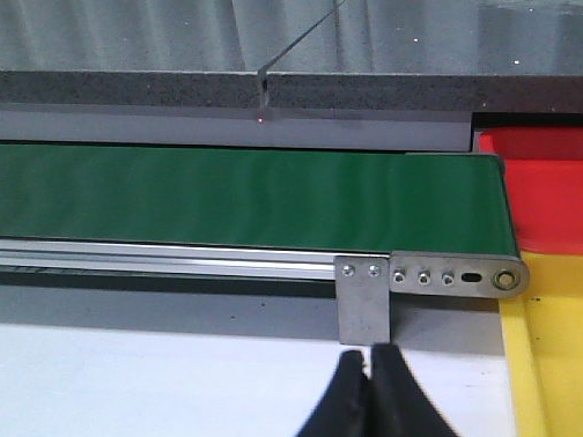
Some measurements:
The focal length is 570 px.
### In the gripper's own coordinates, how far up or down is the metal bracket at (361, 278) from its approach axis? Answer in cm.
down 7.4

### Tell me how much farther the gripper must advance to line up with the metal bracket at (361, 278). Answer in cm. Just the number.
21.6

